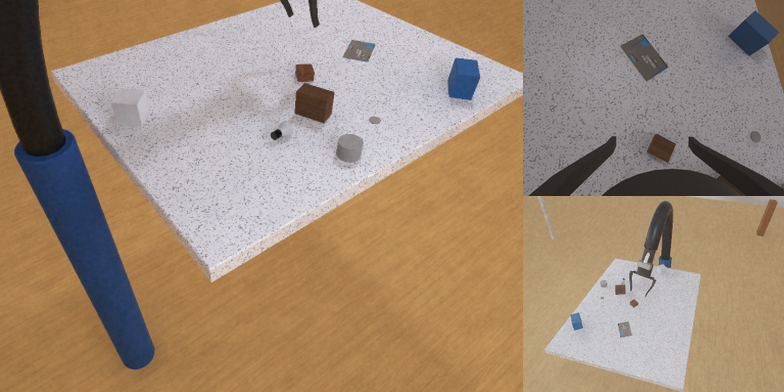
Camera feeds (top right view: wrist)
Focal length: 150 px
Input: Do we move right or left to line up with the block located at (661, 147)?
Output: Right.
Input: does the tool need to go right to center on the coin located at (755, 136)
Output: Yes.
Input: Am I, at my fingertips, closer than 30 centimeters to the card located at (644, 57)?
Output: Yes.
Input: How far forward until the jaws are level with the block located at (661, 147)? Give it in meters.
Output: About 0.073 meters.
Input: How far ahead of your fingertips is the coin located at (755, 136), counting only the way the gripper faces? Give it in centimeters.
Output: About 11.7 centimeters.
